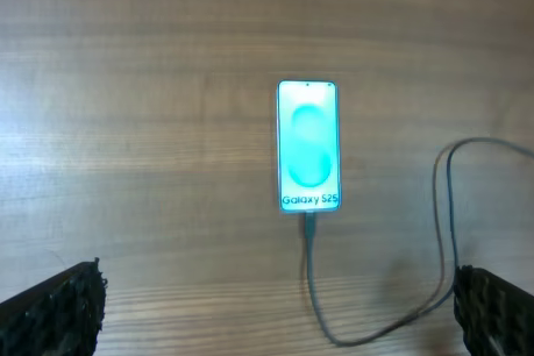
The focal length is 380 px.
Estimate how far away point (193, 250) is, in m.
0.396
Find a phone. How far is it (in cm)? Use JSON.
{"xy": [307, 146], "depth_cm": 42.5}
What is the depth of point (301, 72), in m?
0.437
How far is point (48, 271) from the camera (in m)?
0.362
